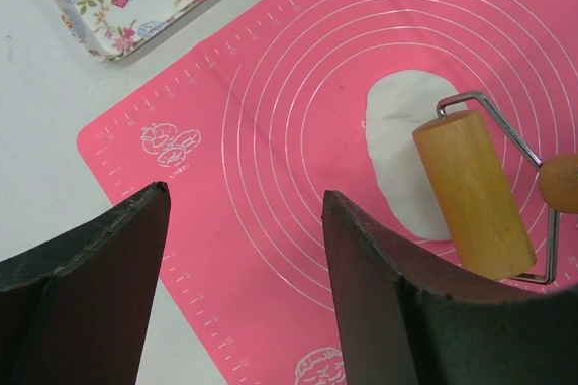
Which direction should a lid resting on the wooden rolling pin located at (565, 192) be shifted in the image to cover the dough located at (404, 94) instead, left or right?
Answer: left
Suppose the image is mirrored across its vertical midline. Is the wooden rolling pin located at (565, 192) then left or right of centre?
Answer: left
